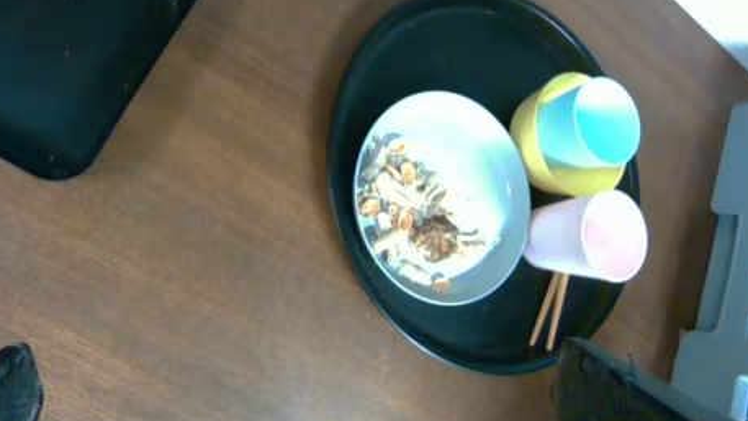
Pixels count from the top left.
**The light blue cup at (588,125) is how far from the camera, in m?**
0.480 m

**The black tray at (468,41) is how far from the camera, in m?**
0.516 m

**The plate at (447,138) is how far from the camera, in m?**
0.482 m

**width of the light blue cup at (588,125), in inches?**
3.5 in

